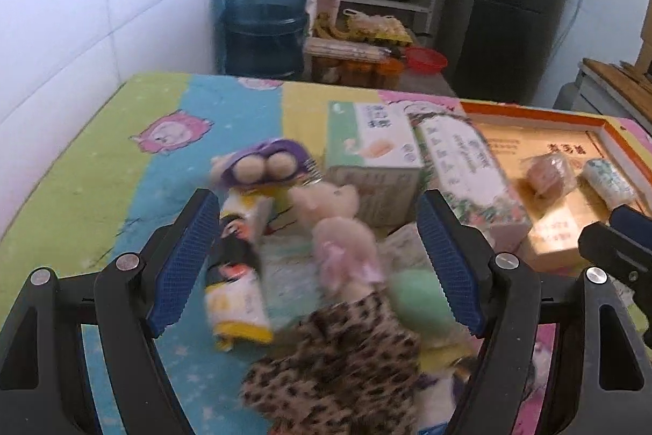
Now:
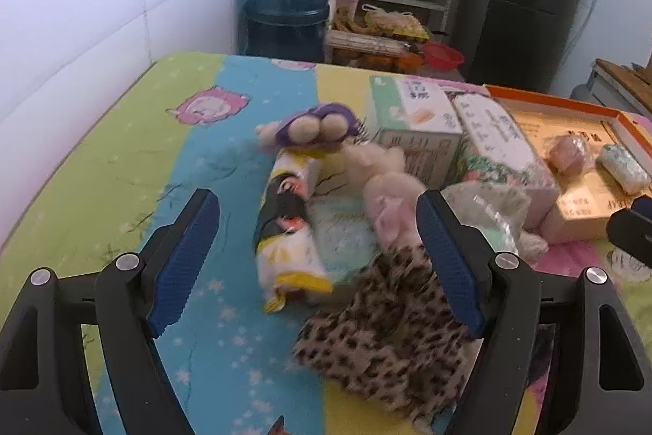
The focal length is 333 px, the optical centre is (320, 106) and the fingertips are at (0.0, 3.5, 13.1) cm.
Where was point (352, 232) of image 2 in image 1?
[299, 275]
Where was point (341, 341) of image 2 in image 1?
[282, 388]
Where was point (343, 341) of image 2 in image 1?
[285, 388]
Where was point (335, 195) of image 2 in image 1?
[286, 234]
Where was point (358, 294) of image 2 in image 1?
[300, 343]
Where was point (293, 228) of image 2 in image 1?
[236, 275]
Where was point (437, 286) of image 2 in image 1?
[377, 343]
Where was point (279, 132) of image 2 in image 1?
[227, 170]
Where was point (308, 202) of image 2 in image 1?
[256, 244]
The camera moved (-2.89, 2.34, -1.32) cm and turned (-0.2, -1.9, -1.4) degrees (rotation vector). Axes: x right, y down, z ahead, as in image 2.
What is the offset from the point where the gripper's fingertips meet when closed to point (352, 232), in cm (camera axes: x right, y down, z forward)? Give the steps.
In image 1: (299, 275)
Lens distortion: too large to triangulate
Depth by eye ≈ 20.1 cm
Right of the camera ≈ 2.0 cm
Down from the camera ≈ 8.0 cm
Offset = (right, down, depth) - fingertips = (2.0, 8.0, 20.1) - (0.0, 3.5, 13.1) = (2.0, 4.5, 7.0) cm
Is that point where the fingertips would close? no
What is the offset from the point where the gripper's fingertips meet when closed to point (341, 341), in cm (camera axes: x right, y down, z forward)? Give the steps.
In image 1: (282, 388)
Lens distortion: too large to triangulate
Depth by eye ≈ 13.6 cm
Right of the camera ≈ 1.0 cm
Down from the camera ≈ 11.8 cm
Offset = (right, down, depth) - fingertips = (1.0, 11.8, 13.6) - (0.0, 3.5, 13.1) = (1.0, 8.3, 0.5) cm
Is that point where the fingertips would close? no
